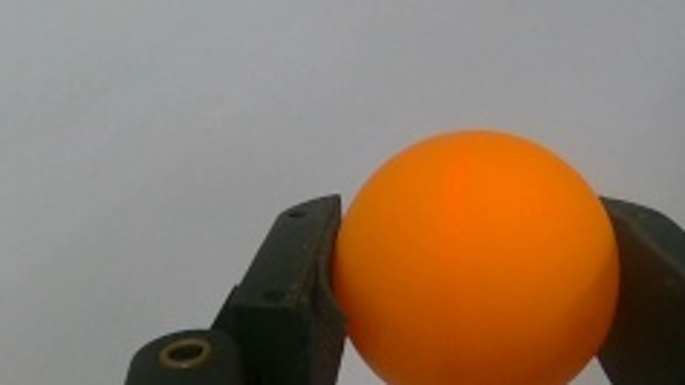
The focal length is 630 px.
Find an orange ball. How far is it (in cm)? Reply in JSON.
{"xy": [475, 253], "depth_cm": 8.3}
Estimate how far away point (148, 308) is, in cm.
22.6
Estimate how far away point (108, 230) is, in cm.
23.6
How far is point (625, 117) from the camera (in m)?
0.296
